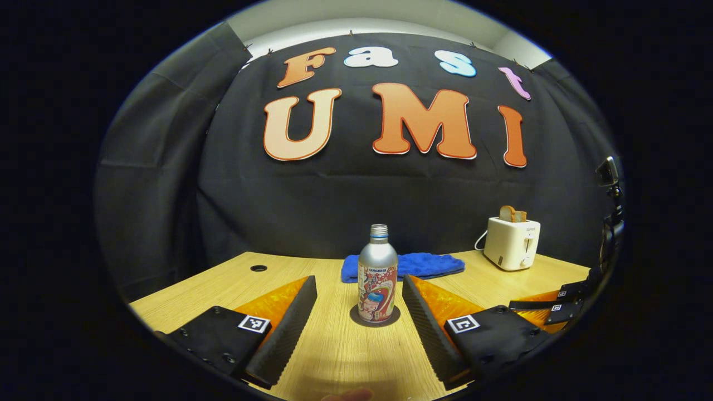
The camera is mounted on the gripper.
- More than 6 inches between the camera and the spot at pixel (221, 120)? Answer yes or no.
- Yes.
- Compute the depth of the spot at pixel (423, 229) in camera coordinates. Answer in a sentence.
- The spot at pixel (423, 229) has a depth from the camera of 11.0 inches.
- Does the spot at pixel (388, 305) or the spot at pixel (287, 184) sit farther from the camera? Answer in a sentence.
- Comparing the spot at pixel (287, 184) and the spot at pixel (388, 305), the more distant object is the spot at pixel (287, 184).
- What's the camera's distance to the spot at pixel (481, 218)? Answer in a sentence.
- The spot at pixel (481, 218) sits 10.8 inches from the camera.
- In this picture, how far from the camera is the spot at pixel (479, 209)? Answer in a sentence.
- The camera is separated from the spot at pixel (479, 209) by 10.6 inches.
